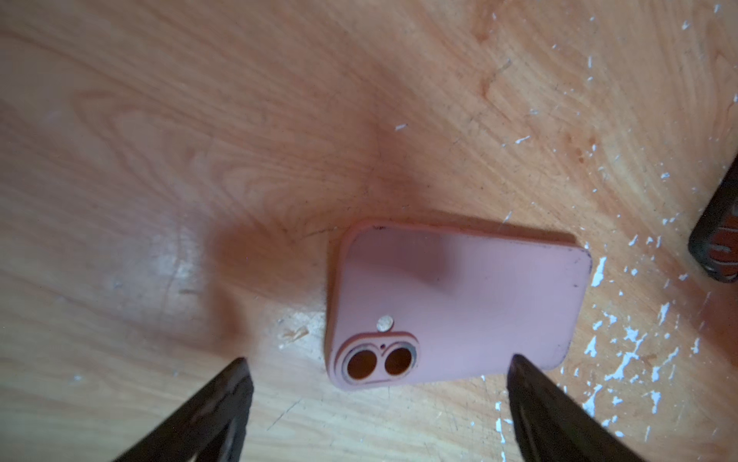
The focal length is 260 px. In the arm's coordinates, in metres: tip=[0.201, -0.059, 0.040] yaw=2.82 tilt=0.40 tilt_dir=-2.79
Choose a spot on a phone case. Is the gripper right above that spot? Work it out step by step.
Phone case: at (460, 296)
Where the gripper would land: (358, 336)
Gap right in the picture ≈ 0.052 m
Gap up in the picture ≈ 0.010 m
Picture right, in the arm's axes = (cos(yaw), sin(yaw)) = (cos(2.82), sin(2.82)) = (-0.949, 0.316)
Picture up, in the arm's axes = (-sin(yaw), cos(yaw)) = (-0.316, -0.949)
Move = gap right × picture right + gap up × picture up = 0.052 × (-0.949, 0.316) + 0.010 × (-0.316, -0.949) = (-0.053, 0.007) m
Goal = tip + move = (0.201, -0.059) + (-0.053, 0.007) = (0.148, -0.052) m
Length of the move = √((-0.053)² + 0.007²) = 0.053 m
Lined up (within 0.02 m)? 0.053 ≥ 0.02, so no
